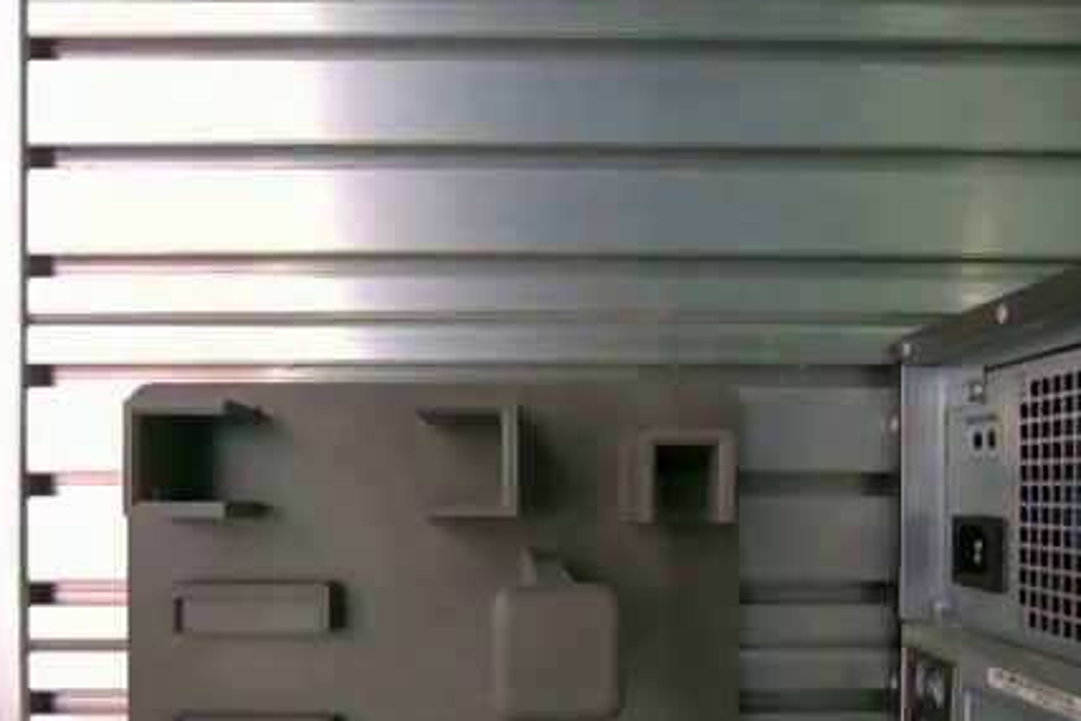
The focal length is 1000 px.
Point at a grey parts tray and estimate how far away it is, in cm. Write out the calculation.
Location: (426, 600)
Opposite edges: (131, 674), (736, 663)
Apparent span = sqrt((736 - 131)^2 + (674 - 663)^2) = 605 px
Actual span: about 21.7 cm
Distance = focal length * actual span / apparent span = 1000 * 21.7 / 605 = 35.9 cm
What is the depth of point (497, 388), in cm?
36.1
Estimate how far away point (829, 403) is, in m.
0.37
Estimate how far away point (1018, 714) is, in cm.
27.1
